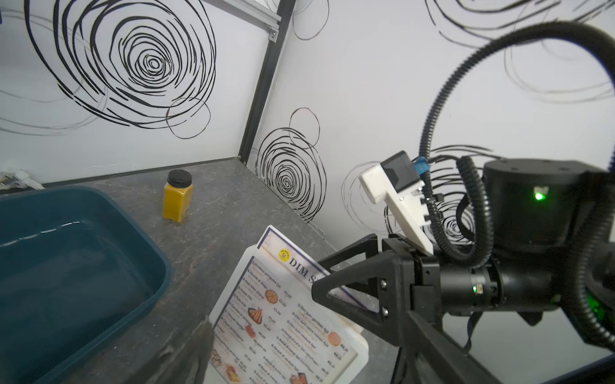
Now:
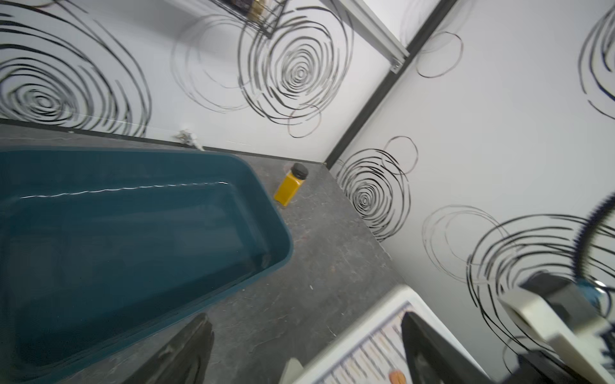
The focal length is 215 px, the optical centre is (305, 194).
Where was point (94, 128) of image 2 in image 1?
out of view
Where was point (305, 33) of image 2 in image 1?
[133, 12]
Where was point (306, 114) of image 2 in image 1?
[187, 110]
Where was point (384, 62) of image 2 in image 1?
[260, 32]
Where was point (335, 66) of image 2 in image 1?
[197, 46]
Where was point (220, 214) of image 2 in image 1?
[72, 263]
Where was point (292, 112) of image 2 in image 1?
[167, 111]
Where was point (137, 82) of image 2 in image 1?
out of view
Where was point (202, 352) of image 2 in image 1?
on the gripper
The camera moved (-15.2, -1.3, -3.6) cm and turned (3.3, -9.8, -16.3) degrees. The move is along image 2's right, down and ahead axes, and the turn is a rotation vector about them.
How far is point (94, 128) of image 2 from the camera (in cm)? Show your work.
Same point in image 1: out of view, so can't triangulate
Depth ≈ 43.0 cm
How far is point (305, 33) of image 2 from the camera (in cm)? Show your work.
Same point in image 1: (133, 12)
Lens distortion: small, but non-square pixels can throw off triangulation
Depth ≈ 50.2 cm
